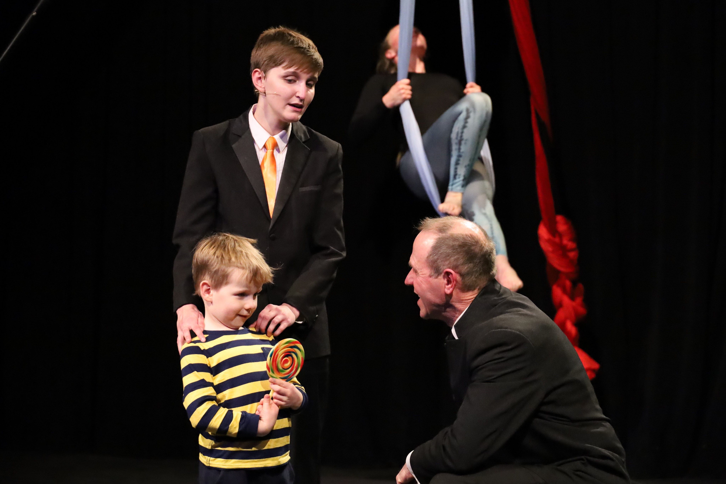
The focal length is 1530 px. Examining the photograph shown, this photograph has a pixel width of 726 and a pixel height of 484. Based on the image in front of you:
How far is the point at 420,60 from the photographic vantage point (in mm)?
7207

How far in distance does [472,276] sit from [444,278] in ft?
0.25

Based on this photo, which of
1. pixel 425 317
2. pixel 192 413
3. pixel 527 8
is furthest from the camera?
pixel 527 8

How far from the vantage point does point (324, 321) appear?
451 centimetres

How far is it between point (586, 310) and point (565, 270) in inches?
13.2

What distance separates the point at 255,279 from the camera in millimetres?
3881

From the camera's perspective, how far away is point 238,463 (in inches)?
149

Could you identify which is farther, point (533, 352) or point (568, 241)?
point (568, 241)

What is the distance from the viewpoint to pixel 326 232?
178 inches

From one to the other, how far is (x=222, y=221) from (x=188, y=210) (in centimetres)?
13

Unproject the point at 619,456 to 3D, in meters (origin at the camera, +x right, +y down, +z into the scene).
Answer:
(0.66, 0.55, 3.94)

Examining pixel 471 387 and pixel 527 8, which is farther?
pixel 527 8

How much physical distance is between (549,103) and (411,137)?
1323mm

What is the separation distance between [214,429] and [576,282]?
391cm

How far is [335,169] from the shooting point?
462cm

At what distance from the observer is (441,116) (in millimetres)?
6801

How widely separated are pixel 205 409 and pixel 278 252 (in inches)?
31.6

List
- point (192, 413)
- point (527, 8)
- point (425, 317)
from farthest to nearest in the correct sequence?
point (527, 8)
point (425, 317)
point (192, 413)

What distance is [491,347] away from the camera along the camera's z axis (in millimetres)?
3760

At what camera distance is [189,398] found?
368 centimetres

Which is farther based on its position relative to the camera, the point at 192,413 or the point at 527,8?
the point at 527,8

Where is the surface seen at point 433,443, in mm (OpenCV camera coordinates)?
(184, 523, 3965)

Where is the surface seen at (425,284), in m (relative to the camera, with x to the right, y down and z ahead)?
(0.17, 0.12, 4.12)
